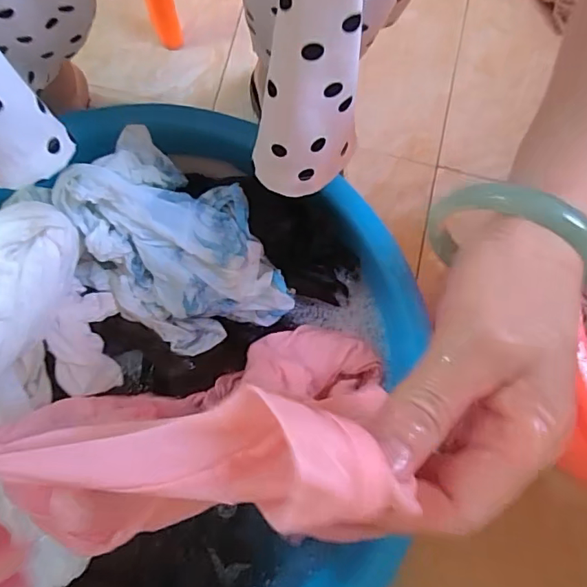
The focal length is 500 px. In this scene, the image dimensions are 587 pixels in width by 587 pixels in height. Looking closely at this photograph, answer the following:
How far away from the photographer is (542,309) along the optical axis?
173 mm

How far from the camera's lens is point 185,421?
15.1 cm

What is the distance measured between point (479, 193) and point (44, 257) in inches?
12.06

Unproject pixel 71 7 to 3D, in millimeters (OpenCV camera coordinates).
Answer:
(-149, -191, 322)

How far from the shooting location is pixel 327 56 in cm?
27.4

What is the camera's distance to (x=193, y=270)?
0.414m

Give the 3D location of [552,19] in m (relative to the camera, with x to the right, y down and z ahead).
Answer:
(0.345, -0.370, 0.709)

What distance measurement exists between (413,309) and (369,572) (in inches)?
8.53

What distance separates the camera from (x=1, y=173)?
0.310 metres

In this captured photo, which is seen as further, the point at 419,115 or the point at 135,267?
the point at 419,115

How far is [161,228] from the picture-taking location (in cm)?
39.9

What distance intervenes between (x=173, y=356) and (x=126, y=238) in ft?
0.385

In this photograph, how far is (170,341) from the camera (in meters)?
0.447

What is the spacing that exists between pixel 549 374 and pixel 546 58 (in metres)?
0.677

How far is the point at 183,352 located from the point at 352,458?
33.7cm

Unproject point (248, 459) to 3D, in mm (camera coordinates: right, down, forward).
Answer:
(-15, 51, 155)

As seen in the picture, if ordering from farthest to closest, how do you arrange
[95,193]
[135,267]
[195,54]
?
[195,54], [135,267], [95,193]

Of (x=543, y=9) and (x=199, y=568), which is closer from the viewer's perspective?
(x=199, y=568)

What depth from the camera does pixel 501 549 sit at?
0.636 m

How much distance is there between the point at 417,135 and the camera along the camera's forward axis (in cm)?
67.7

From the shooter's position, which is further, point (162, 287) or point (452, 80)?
point (452, 80)

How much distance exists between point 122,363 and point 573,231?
1.240 feet

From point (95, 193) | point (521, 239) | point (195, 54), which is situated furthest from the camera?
point (195, 54)
